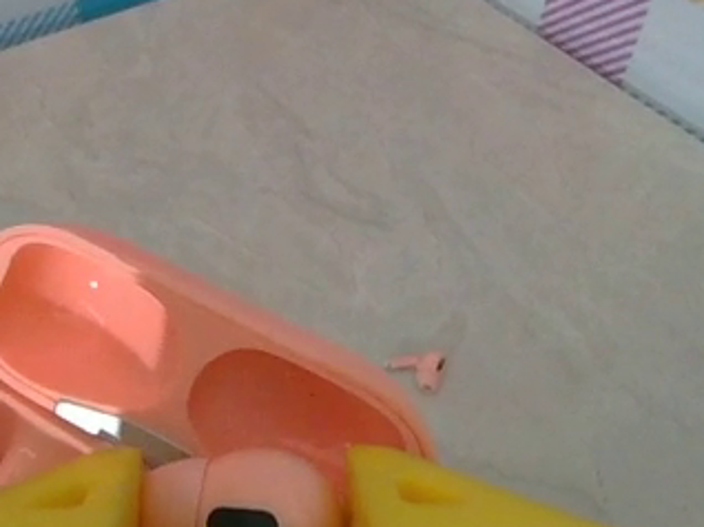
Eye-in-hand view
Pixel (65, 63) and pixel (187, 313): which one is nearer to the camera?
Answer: pixel (187, 313)
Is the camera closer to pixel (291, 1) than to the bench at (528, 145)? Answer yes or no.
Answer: No.
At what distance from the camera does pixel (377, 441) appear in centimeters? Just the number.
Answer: 10.0
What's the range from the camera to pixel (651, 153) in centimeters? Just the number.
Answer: 62.4
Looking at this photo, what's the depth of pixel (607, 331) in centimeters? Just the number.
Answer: 51.9
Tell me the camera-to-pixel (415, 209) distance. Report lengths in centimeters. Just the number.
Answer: 57.2
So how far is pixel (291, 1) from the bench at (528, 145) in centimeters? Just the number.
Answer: 24.9
